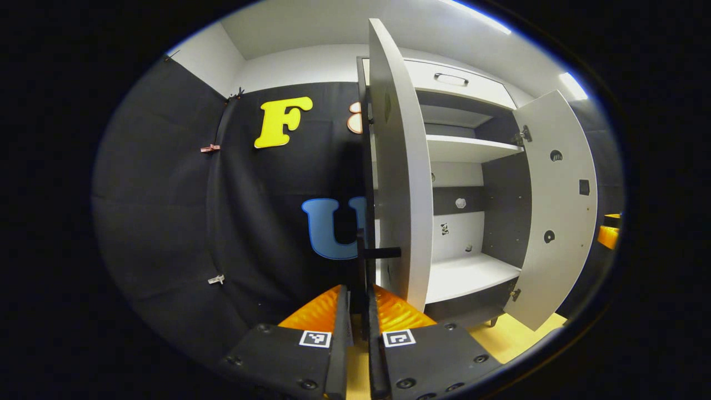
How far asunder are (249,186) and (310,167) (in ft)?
0.971

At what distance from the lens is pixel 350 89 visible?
30.64 inches

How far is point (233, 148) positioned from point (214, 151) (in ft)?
0.411

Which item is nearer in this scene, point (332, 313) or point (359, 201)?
point (332, 313)

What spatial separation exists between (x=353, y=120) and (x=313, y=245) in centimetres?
67.9

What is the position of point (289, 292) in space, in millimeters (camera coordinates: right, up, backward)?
(-323, -464, -689)

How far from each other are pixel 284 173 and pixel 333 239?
0.394 meters

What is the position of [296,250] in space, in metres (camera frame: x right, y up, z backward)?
(-0.273, -0.234, -0.729)

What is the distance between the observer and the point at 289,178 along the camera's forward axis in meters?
0.744

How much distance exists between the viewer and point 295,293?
0.698 meters

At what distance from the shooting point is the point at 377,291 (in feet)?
0.383

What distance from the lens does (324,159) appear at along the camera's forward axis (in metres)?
0.764

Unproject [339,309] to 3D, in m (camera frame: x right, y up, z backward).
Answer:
(-0.012, -0.071, -0.089)

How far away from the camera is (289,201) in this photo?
0.739 m

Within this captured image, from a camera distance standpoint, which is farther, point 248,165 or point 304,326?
point 248,165

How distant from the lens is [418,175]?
102mm

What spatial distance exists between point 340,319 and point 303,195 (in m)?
0.724

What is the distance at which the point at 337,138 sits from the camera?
30.32 inches

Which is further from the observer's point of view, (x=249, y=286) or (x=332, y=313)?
(x=249, y=286)

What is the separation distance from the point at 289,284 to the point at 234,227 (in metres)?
0.384

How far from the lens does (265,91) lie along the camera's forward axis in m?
0.731
